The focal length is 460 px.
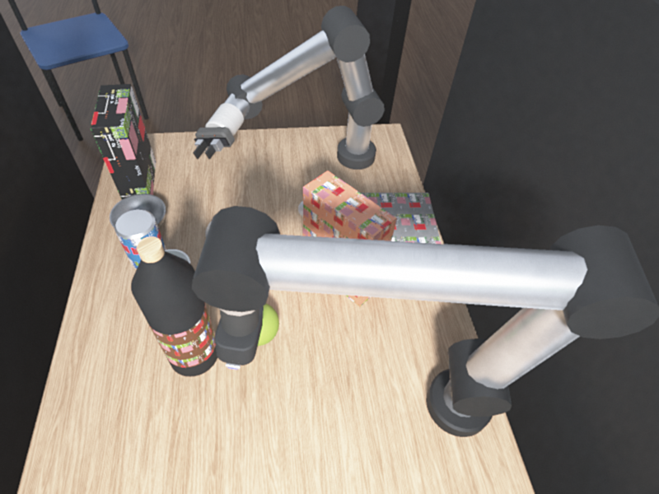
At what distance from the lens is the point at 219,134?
3.365 ft

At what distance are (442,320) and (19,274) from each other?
2.836 ft

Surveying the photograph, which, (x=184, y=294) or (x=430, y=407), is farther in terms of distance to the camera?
(x=430, y=407)

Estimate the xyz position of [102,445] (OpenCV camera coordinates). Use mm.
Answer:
(-357, 313, 716)

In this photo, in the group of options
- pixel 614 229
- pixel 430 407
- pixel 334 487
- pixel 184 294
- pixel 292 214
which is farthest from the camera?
pixel 292 214

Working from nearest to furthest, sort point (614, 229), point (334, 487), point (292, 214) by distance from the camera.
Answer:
point (614, 229), point (334, 487), point (292, 214)

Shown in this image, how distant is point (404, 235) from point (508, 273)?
0.542 m

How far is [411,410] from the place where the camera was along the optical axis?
2.542ft

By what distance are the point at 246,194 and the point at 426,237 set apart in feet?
1.400

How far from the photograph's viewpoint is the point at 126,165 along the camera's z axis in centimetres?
94.5

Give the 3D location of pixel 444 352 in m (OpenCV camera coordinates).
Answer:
(0.213, 0.196, 0.844)

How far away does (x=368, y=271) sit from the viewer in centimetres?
47.3

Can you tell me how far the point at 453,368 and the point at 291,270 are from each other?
346 millimetres

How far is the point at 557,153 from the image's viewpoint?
0.787 metres

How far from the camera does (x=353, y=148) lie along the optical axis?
1.117m

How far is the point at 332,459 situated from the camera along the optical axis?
720 millimetres

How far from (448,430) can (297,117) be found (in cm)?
235.3

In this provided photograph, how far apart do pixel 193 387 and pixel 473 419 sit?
470mm

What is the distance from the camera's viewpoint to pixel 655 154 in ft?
1.928

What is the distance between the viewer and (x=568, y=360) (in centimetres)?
79.6

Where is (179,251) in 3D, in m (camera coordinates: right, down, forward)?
(-0.272, 0.008, 0.824)

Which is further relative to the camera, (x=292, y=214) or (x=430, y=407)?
(x=292, y=214)
